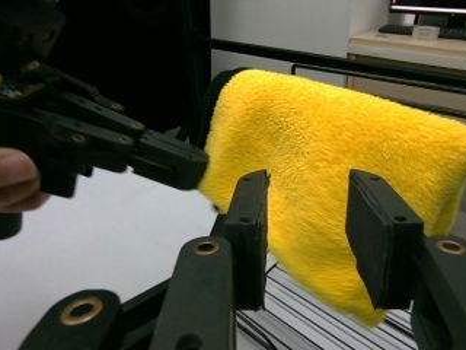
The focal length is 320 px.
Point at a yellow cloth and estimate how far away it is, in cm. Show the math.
Location: (300, 127)
Endpoints: (283, 266), (362, 94)
Span in pixels = √((362 - 283)² + (266 - 94)²) = 189 px
Actual span ≈ 9.0 cm
Depth = focal length × actual span / span in pixels = 320 × 9.0 / 189 = 15.2 cm
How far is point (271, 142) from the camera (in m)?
0.17
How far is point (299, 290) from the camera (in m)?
0.39
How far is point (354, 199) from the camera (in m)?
0.09
